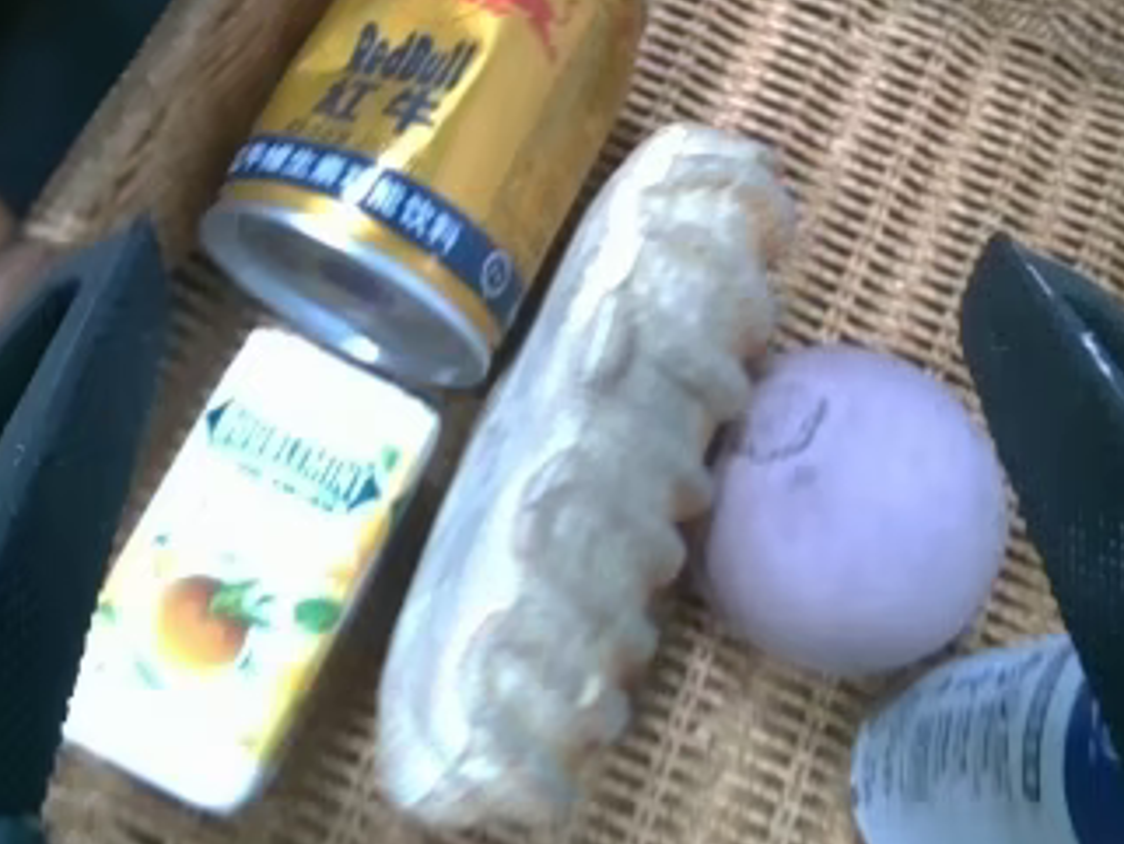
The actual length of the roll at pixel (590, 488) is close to 5.2 inches.
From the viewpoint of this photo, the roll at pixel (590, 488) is 7.7 inches away.
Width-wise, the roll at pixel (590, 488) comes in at 1.7 inches.
